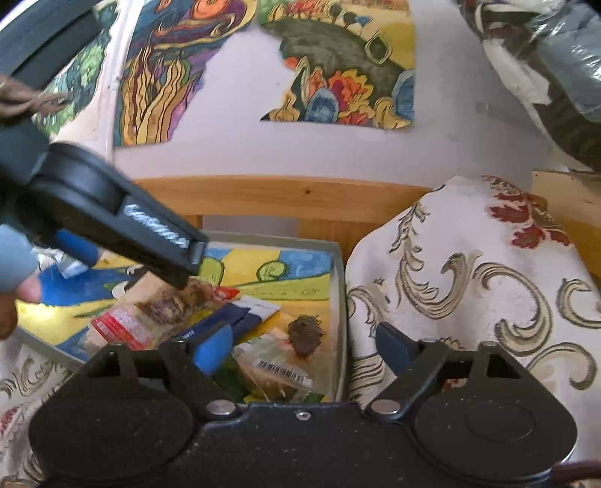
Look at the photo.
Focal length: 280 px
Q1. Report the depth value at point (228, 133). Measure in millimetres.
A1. Close to 411 mm.

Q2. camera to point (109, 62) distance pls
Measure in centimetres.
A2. It's roughly 35.8 cm from the lens.

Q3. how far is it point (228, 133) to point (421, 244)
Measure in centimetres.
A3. Around 33.9 cm, point to point.

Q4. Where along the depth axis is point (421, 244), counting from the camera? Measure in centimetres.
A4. It's about 24.8 cm away.

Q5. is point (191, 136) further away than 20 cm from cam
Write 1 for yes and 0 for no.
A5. 1

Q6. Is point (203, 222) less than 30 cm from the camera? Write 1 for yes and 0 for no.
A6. 0

